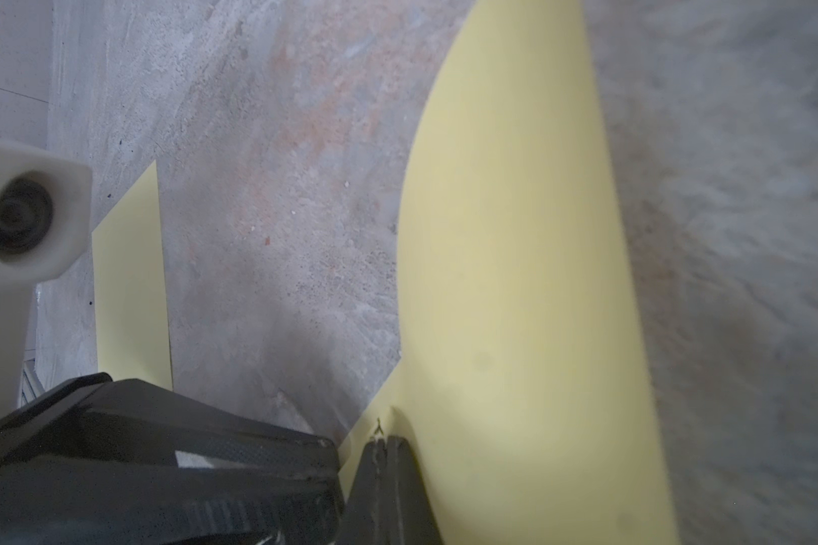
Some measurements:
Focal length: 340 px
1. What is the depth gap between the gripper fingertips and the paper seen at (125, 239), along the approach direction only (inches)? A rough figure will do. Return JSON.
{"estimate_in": 6}
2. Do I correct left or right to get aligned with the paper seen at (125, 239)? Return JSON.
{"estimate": "left"}
